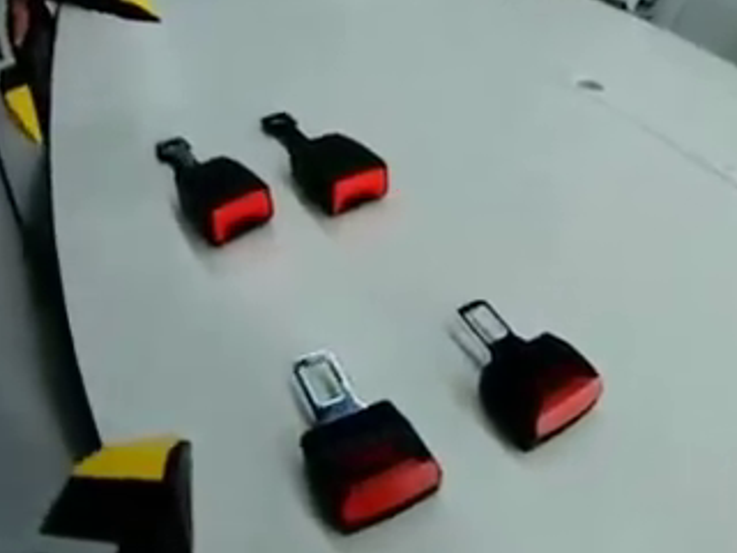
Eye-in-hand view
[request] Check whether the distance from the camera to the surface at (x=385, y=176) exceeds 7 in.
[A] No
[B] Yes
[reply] B
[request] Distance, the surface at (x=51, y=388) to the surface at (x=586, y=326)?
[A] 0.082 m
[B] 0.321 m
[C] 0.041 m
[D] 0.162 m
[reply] B
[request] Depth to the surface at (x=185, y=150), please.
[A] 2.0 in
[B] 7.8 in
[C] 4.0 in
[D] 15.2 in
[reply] D
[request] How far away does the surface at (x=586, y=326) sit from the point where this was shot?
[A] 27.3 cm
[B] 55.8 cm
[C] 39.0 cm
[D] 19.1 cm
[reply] A
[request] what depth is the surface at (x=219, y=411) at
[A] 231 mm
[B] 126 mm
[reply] A
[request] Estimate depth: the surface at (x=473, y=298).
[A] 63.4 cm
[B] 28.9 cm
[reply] B
